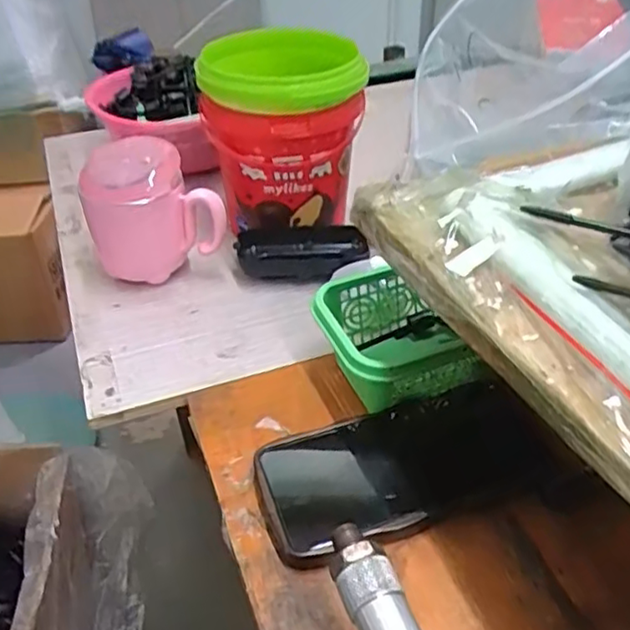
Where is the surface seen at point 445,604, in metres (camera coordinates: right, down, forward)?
(0.064, 0.142, 0.319)

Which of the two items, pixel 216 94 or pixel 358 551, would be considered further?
pixel 216 94

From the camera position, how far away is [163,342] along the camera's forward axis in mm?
479

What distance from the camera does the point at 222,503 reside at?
0.369 metres

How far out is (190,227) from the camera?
1.720 ft

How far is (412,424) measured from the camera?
41.0cm

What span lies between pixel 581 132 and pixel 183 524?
1099 mm

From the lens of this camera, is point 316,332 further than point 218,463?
Yes

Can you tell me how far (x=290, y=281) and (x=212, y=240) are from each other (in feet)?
0.231

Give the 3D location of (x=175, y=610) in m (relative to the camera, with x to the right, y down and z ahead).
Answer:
(-0.270, 0.570, 1.255)

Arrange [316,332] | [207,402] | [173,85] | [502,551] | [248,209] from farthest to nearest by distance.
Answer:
1. [173,85]
2. [248,209]
3. [316,332]
4. [207,402]
5. [502,551]

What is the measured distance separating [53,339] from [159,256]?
1017mm

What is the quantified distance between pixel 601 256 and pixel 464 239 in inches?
2.42

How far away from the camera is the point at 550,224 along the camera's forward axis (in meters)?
0.310

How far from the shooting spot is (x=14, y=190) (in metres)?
1.447

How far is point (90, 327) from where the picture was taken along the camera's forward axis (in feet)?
1.622

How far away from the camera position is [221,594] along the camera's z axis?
126.8 cm

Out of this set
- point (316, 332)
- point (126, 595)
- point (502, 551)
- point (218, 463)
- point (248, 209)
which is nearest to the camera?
point (502, 551)

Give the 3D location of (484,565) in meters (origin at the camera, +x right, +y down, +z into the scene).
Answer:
(0.087, 0.129, 0.335)

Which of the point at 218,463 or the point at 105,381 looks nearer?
the point at 218,463

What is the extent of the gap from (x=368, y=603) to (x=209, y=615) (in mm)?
1135

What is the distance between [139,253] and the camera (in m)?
0.578

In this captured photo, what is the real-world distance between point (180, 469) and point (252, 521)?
99.8cm
